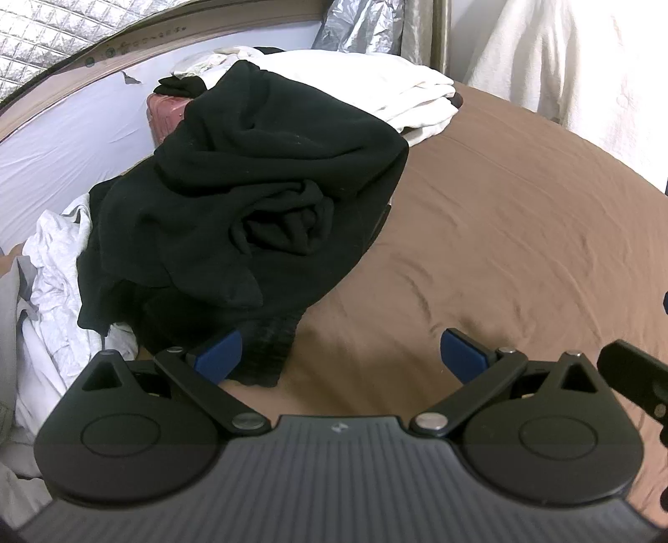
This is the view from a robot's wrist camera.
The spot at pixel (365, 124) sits 19.4 centimeters from the camera.
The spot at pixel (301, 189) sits 17.8 centimeters from the camera.
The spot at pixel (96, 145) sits 68.9 centimeters from the camera.
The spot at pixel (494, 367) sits 8.6 centimeters from the camera.
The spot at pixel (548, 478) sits 3.9 centimeters from the camera.
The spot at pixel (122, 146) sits 76.2 centimeters from the camera.
